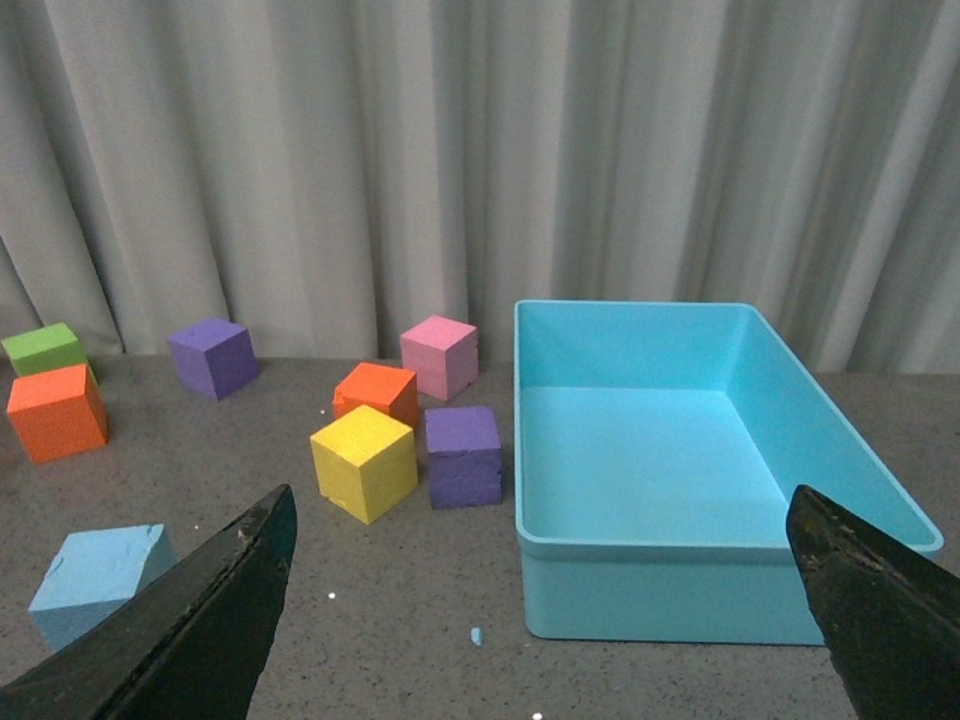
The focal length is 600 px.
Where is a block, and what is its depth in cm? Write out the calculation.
Position in the image: (365, 453)
Edges: (335, 421), (397, 502)
Apparent span = √((397 − 335)² + (502 − 421)²) = 102 px
Actual span ≈ 8.3 cm
Distance from the camera = focal length × actual span ÷ apparent span = 600 × 8.3 ÷ 102 = 48.8 cm
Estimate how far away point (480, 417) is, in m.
0.50
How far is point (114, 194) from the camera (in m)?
0.59
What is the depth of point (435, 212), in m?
0.62
